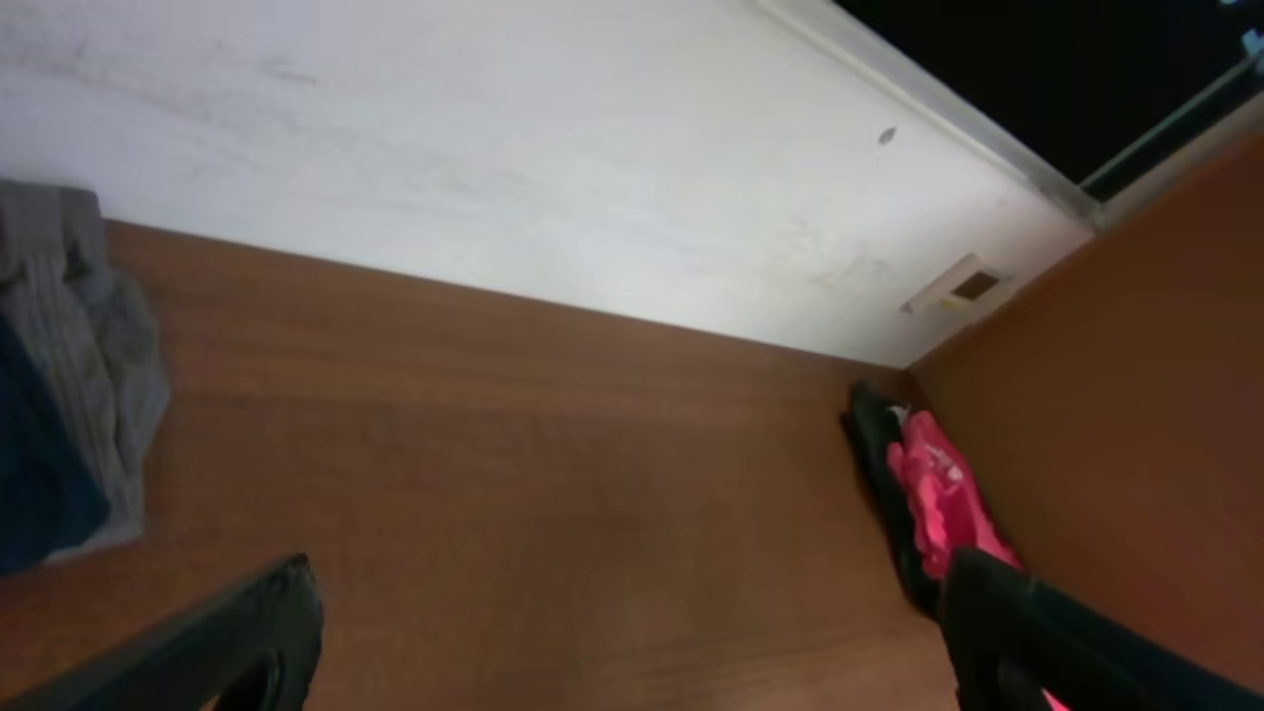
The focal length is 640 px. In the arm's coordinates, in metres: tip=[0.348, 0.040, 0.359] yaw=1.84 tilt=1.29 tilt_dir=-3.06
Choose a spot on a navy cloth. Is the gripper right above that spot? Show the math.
Navy cloth: pixel (54, 506)
Going straight down, the gripper lands: below the picture
Gap right in the picture ≈ -0.144 m
Gap up in the picture ≈ 0.128 m
Picture right, in the arm's axes = (cos(yaw), sin(yaw)) = (cos(1.84), sin(1.84)) = (-0.266, 0.964)
Picture up, in the arm's axes = (-sin(yaw), cos(yaw)) = (-0.964, -0.266)
Move = gap right × picture right + gap up × picture up = -0.144 × (-0.266, 0.964) + 0.128 × (-0.964, -0.266) = (-0.085, -0.173) m
Goal = tip + move = (0.348, 0.040) + (-0.085, -0.173) = (0.263, -0.133) m
Distance to move = √((-0.085)² + (-0.173)²) = 0.193 m
Lined up (within 0.02 m)? 0.193 ≥ 0.02, so no
